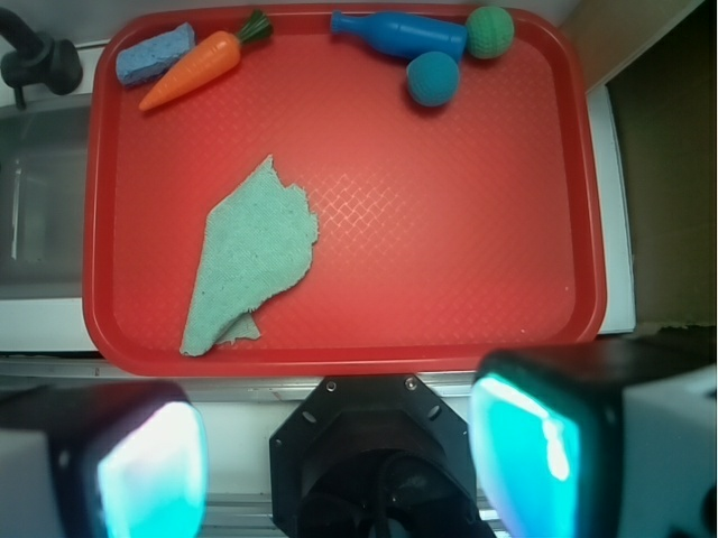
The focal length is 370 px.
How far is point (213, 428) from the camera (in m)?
0.288
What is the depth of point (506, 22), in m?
0.275
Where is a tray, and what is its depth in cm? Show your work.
Location: (449, 258)
Endpoints: (86, 195), (596, 182)
Size in pixels = √((596 − 86)² + (195 − 182)²) = 510 px
Physical size ≈ 41.5 cm
Distance = focal length × physical size / size in pixels = 370 × 41.5 / 510 = 30.1 cm
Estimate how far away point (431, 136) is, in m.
0.306
